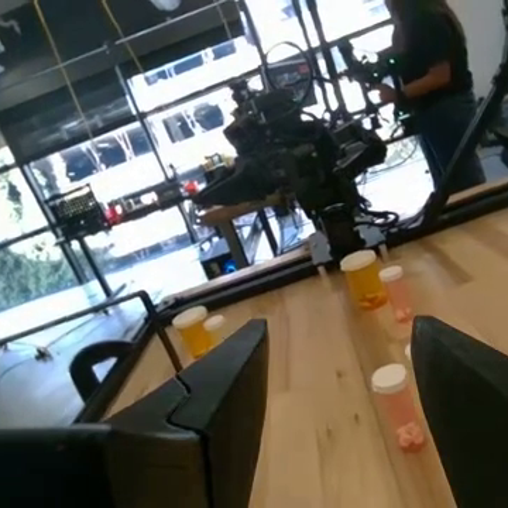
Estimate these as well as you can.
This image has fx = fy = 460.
Should the hand be moved left or right to match up with the pink bottle seen at (391, 376)?

right

Along the gripper's axis, how far is the pink bottle seen at (391, 376) ahead of the jaws in cm?

18.6

by how far is the pink bottle seen at (391, 376) above or below the gripper axis in the wrist cam image
Give it in cm. Use signs: + is up.

-13.8

